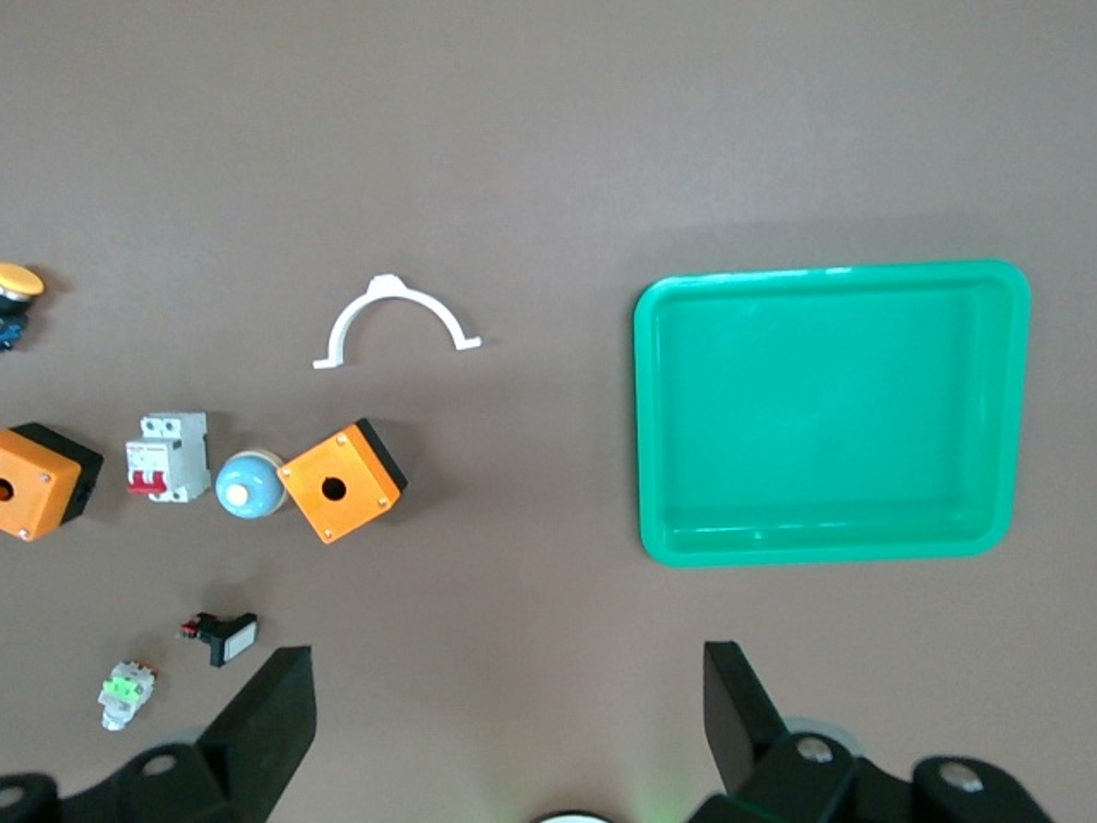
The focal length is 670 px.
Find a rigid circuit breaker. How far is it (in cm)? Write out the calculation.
Pixel: (165, 462)
Edge pixels: (168, 414), (168, 501)
Apparent size = 501 − 414 = 87 px
Physical size ≈ 7.7 cm
Depth = focal length × physical size ÷ apparent size = 670 × 7.7 ÷ 87 = 59.3 cm
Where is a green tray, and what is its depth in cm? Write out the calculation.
Pixel: (828, 412)
Edge pixels: (637, 422), (1021, 406)
Apparent size = √((1021 − 637)² + (422 − 406)²) = 384 px
Physical size ≈ 33.5 cm
Depth = focal length × physical size ÷ apparent size = 670 × 33.5 ÷ 384 = 58.5 cm
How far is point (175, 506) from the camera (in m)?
0.645
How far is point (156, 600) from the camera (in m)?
0.667
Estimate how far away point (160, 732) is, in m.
0.700
